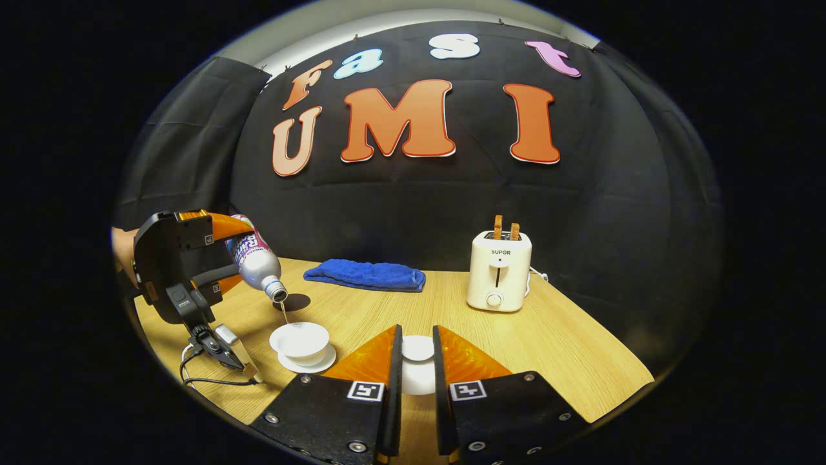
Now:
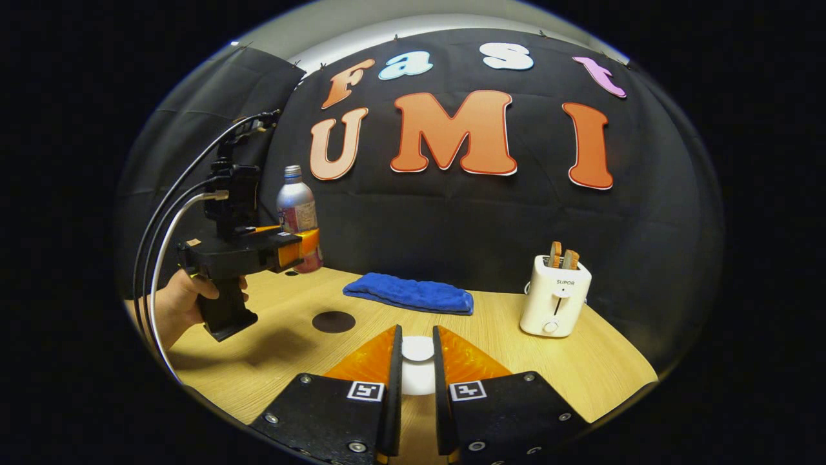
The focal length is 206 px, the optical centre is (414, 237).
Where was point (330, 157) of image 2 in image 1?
[289, 155]
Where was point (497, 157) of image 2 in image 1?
[436, 140]
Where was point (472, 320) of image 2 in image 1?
[421, 297]
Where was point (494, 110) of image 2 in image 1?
[434, 97]
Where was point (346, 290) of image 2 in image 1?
[306, 276]
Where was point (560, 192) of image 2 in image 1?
[503, 168]
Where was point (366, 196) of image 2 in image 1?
[321, 188]
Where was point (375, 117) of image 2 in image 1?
[328, 114]
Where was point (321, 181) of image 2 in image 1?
[282, 177]
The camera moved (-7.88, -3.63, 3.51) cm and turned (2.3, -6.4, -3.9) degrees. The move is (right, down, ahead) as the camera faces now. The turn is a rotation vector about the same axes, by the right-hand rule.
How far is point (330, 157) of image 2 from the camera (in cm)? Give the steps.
In image 1: (289, 155)
Lens distortion: too large to triangulate
Estimated depth ~ 69.5 cm
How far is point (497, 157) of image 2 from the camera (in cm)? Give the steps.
In image 1: (436, 140)
Lens distortion: too large to triangulate
Estimated depth ~ 48.0 cm
